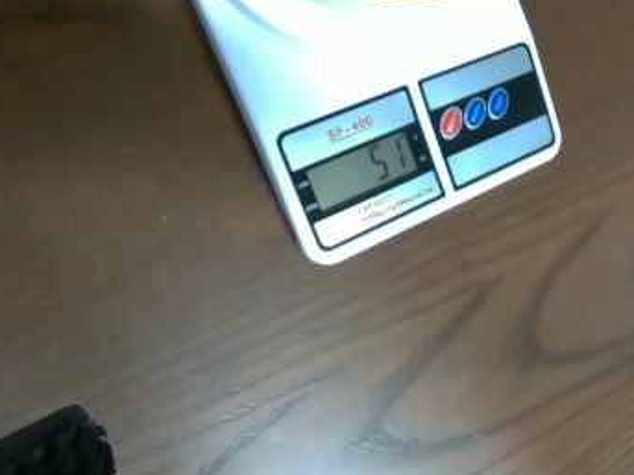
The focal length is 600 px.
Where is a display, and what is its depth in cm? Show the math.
Location: (377, 163)
Edge pixels: (314, 190), (411, 149)
Size in the image = sqrt((411 - 314)**2 + (190 - 149)**2) = 105 px
Actual size ~ 5.0 cm
Depth = focal length * actual size / size in the image = 600 * 5.0 / 105 = 28.6 cm
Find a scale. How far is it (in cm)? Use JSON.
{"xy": [394, 100], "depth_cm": 27.6}
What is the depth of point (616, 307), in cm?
34.6
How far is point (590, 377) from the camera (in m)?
0.336
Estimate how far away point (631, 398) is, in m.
0.347
